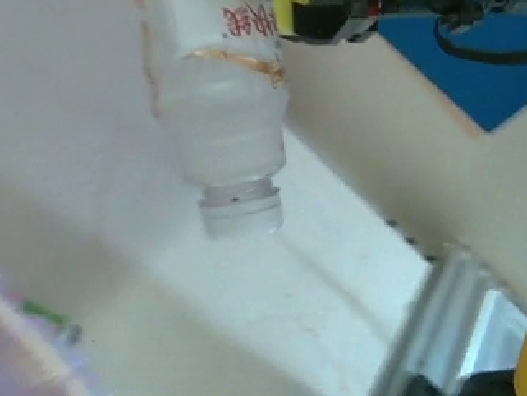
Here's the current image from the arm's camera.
Q1. How far is the bottle at <207, 27> beyond where the jaws currently end, along the gripper axis, in inches?
A1. 8.4

